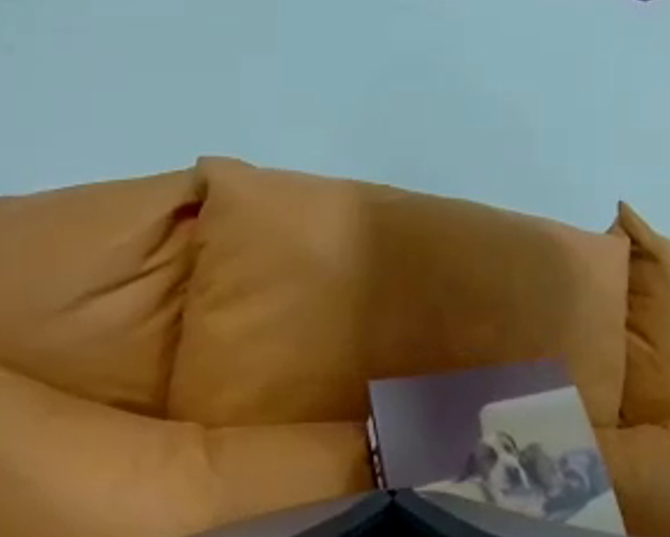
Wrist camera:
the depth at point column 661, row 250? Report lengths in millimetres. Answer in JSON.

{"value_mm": 336}

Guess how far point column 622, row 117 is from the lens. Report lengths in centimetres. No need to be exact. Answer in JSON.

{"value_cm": 54}

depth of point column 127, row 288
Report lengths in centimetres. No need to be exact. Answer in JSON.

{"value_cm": 31}

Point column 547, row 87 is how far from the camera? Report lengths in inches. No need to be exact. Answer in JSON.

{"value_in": 21}

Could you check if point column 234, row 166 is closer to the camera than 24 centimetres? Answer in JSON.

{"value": false}

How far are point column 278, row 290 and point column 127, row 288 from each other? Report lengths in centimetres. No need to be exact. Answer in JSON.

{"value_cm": 15}

